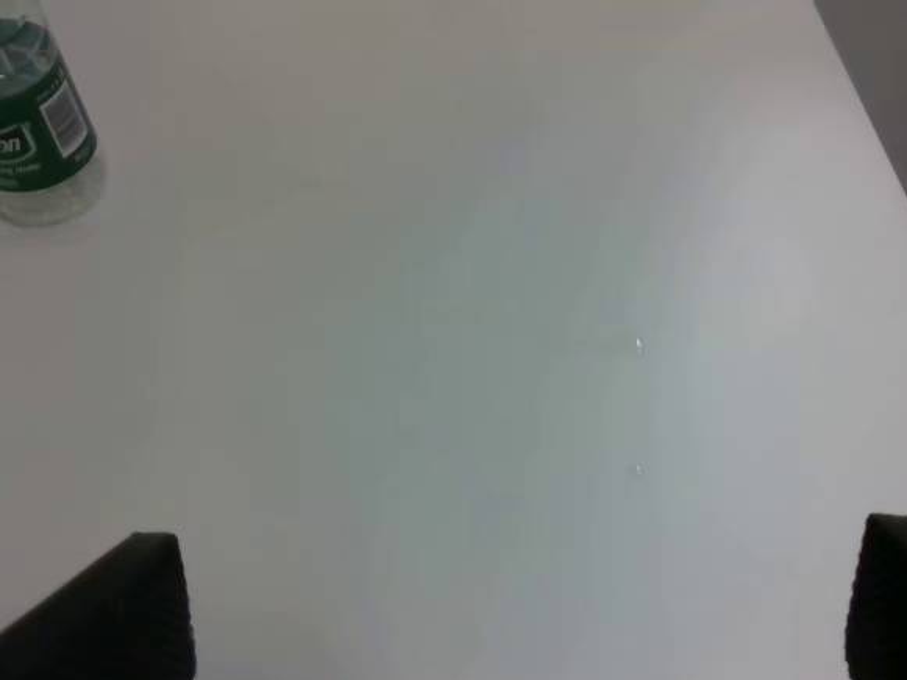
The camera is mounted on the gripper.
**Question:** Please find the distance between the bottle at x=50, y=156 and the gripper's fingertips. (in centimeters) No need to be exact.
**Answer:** 40 cm.

